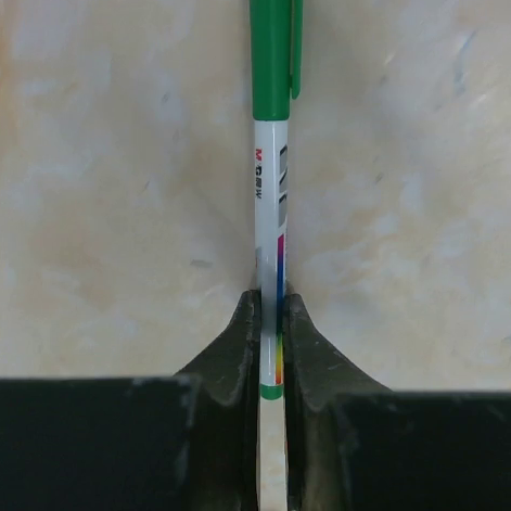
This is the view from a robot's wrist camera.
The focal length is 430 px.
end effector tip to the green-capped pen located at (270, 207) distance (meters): 0.037
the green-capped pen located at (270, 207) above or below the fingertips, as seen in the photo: above
